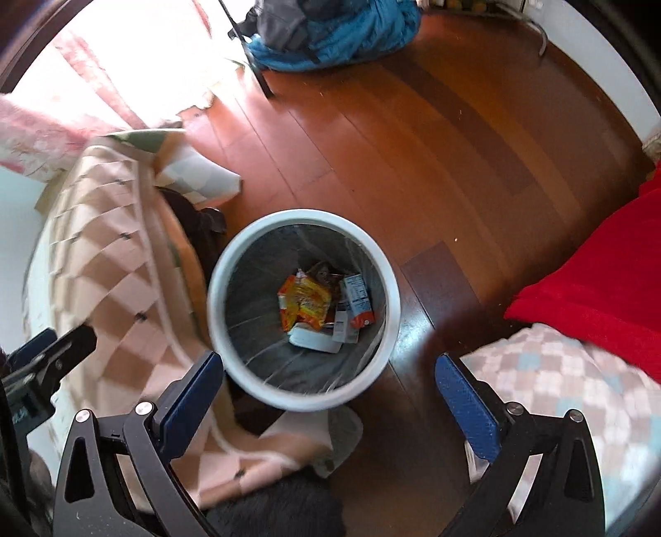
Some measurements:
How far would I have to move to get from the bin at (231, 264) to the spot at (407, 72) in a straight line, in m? about 0.811 m
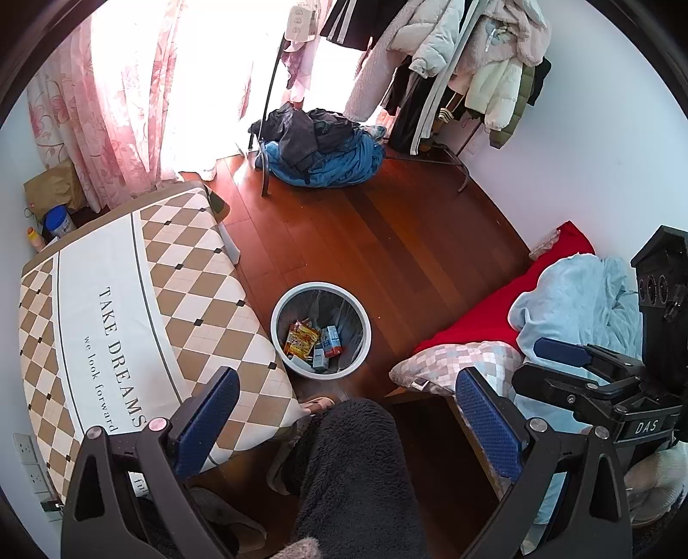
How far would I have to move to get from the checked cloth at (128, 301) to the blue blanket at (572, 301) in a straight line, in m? about 0.928 m
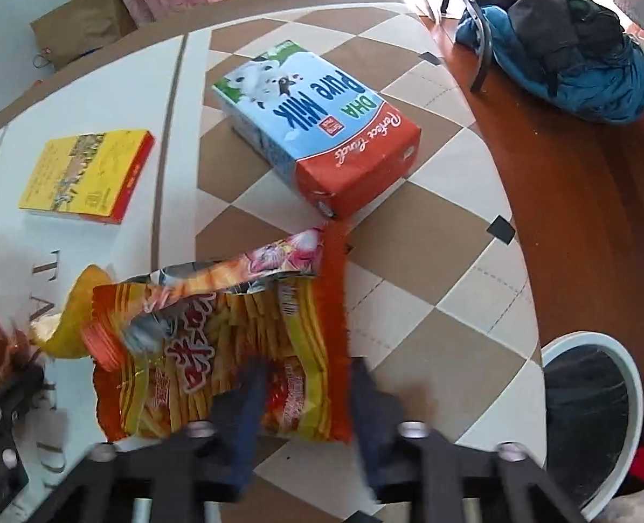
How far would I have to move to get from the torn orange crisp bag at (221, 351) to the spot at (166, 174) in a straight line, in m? about 0.105 m
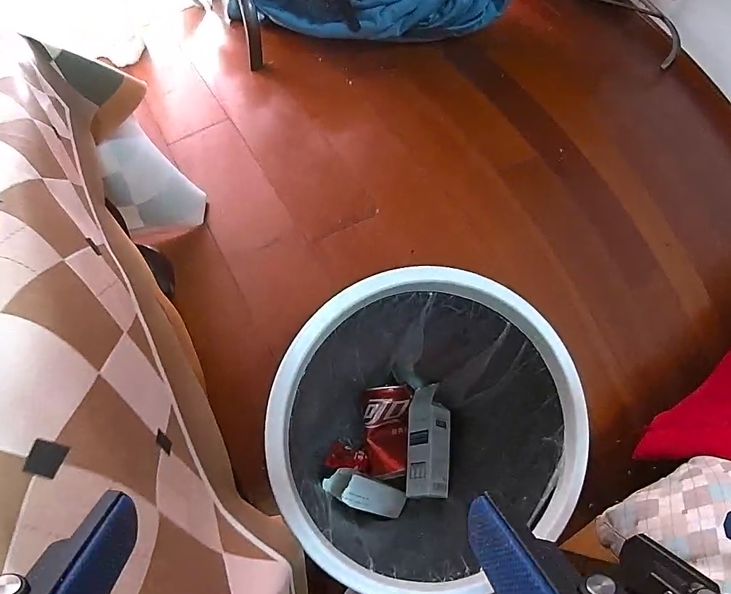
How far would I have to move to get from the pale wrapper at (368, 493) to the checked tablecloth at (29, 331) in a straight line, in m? about 0.395 m
